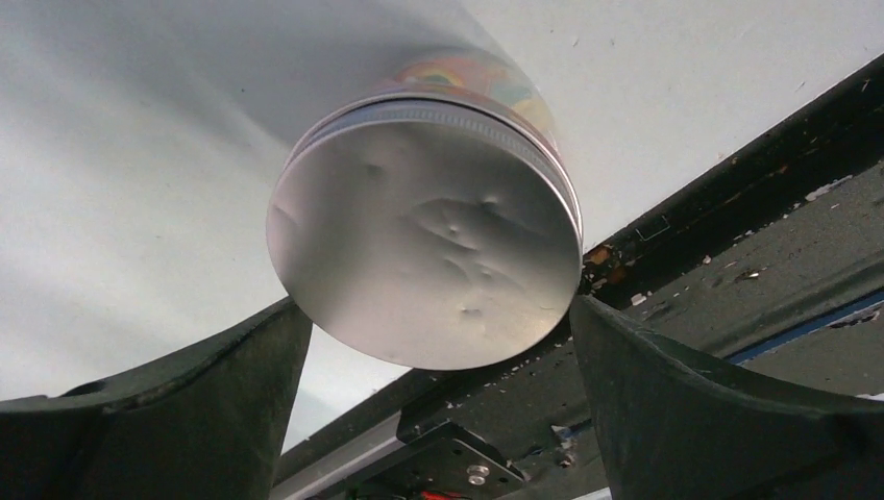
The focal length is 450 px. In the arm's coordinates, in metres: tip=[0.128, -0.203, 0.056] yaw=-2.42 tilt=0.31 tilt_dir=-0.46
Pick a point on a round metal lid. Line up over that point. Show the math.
Round metal lid: at (424, 231)
Spot straight below the gripper: (437, 304)
Gap right in the picture ≈ -0.001 m
Gap up in the picture ≈ 0.042 m
Picture right, in the arm's axes = (cos(yaw), sin(yaw)) = (cos(-2.42), sin(-2.42)) = (-0.751, -0.661)
Picture up, in the arm's axes = (-sin(yaw), cos(yaw)) = (0.661, -0.751)
Move = gap right × picture right + gap up × picture up = -0.001 × (-0.751, -0.661) + 0.042 × (0.661, -0.751) = (0.029, -0.031) m
Target = tip + move = (0.128, -0.203) + (0.029, -0.031) = (0.157, -0.234) m
Distance to move = √(0.029² + (-0.031)²) = 0.042 m
Lined up before moving (within 0.02 m)? 0.042 ≥ 0.02, so no
